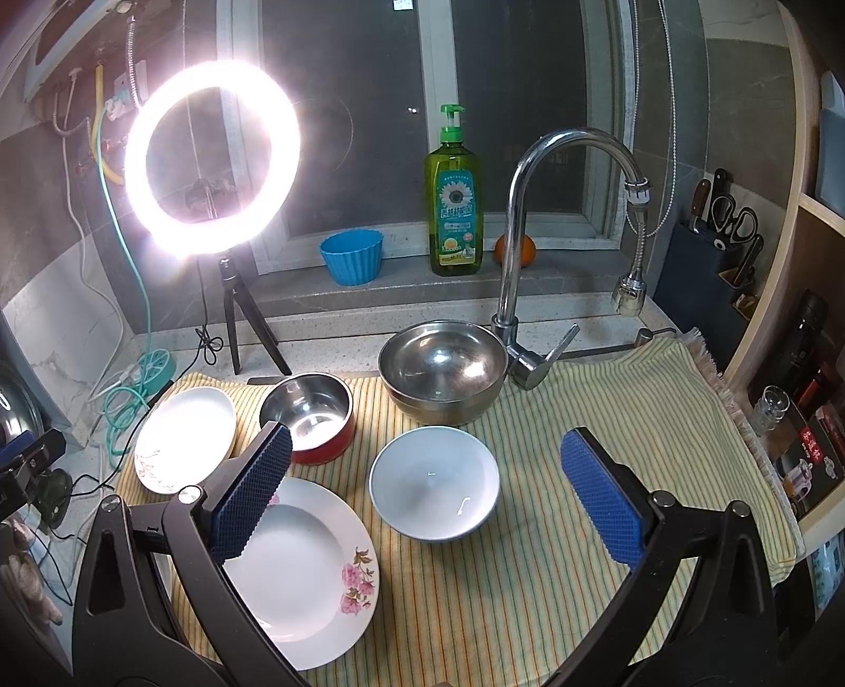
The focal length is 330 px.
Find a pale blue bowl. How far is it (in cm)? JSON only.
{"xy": [350, 253], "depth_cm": 49.7}
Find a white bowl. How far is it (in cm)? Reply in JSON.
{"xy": [435, 478], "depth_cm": 28.7}
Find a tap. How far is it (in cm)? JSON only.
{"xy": [529, 368], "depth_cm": 38.4}
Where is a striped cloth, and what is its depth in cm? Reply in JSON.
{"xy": [494, 606], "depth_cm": 20.3}
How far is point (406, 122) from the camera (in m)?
0.50
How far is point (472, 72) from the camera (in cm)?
44.2
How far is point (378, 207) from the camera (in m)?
0.59
